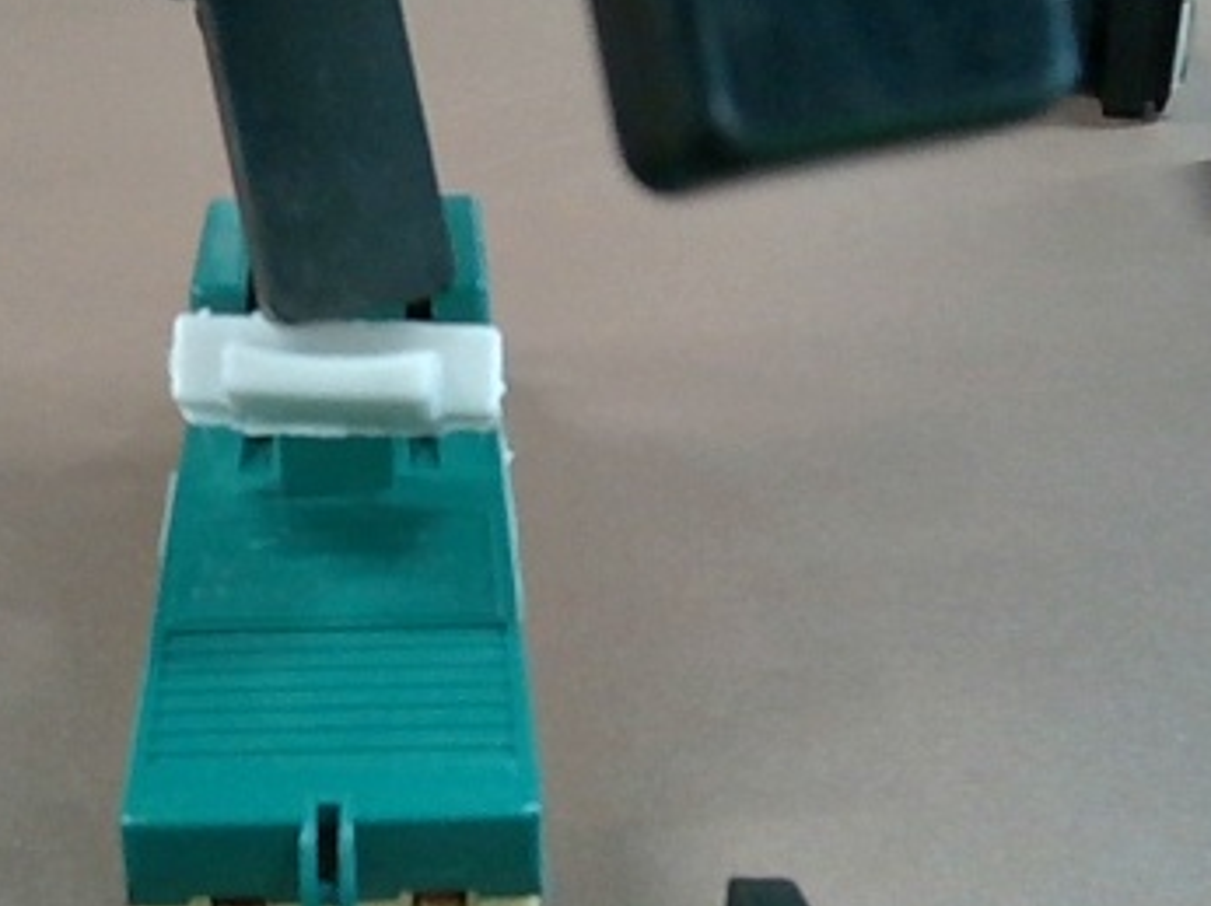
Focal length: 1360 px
[INFO] camera-to-load switch located at (330, 676) distance (meters): 0.15
[INFO] the white lever located at (330, 372) tip-to-tip length (meters): 0.04
